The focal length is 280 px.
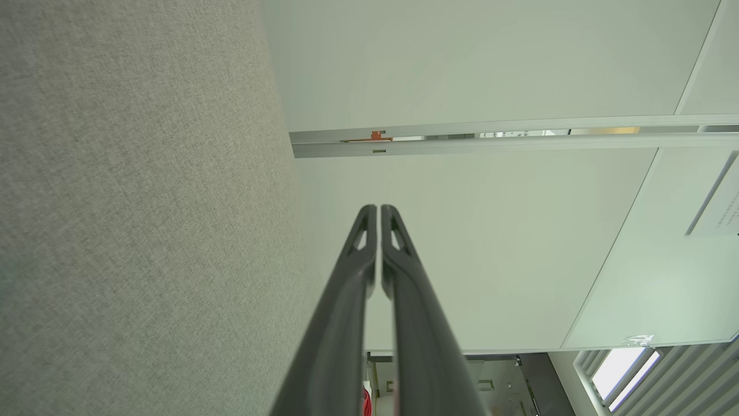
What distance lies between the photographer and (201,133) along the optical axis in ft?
0.702

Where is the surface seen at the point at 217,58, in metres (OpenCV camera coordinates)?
(-0.129, -0.120, 0.238)

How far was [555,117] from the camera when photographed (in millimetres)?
675

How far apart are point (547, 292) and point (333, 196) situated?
2.668ft

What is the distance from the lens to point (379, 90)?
2.209 ft

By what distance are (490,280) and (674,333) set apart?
814 mm

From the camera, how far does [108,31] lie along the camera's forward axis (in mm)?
143

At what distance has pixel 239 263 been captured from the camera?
0.259m

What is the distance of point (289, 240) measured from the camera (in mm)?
383

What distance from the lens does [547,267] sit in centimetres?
91.6

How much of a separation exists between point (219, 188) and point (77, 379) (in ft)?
0.477

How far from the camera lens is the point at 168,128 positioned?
7.20 inches

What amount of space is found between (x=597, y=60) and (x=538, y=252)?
556mm

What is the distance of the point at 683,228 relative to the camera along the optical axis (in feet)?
2.631

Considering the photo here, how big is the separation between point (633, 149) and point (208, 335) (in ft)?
3.160

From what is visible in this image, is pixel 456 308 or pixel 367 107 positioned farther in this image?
pixel 456 308

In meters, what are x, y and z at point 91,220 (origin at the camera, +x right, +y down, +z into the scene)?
(-0.138, 0.011, 0.135)

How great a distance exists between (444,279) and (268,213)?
79.5 cm

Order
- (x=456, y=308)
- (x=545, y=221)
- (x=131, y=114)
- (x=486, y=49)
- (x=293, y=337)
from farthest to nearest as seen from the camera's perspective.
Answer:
(x=456, y=308) > (x=545, y=221) > (x=486, y=49) > (x=293, y=337) > (x=131, y=114)

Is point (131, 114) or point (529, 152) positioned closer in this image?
point (131, 114)

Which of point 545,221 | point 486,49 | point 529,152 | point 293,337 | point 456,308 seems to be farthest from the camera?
point 456,308

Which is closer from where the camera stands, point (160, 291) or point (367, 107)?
point (160, 291)

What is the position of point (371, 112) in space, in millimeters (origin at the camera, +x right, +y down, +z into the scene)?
(7, -213, 701)
